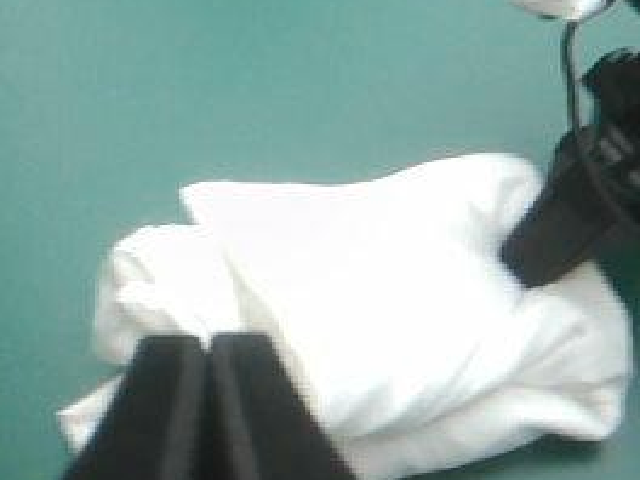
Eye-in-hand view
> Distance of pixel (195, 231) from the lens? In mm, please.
About 510 millimeters
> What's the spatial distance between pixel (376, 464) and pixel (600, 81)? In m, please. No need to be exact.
About 0.18 meters
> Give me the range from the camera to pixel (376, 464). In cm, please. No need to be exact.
About 51 centimeters
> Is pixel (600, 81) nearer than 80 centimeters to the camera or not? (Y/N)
Y
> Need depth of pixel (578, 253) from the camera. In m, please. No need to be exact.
About 0.51 meters
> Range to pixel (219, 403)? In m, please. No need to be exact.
About 0.10 meters
